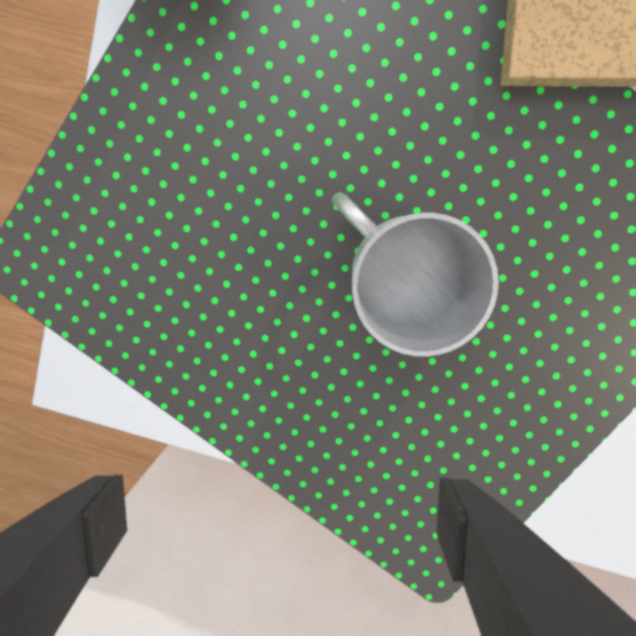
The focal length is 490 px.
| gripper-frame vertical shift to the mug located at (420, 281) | up: 1.8cm |
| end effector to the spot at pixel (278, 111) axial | 28.6cm |
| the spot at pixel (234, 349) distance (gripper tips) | 29.6cm |
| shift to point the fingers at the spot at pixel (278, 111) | left: 2.5cm, up: 14.4cm |
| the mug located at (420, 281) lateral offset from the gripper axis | right: 8.4cm |
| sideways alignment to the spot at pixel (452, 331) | right: 9.8cm |
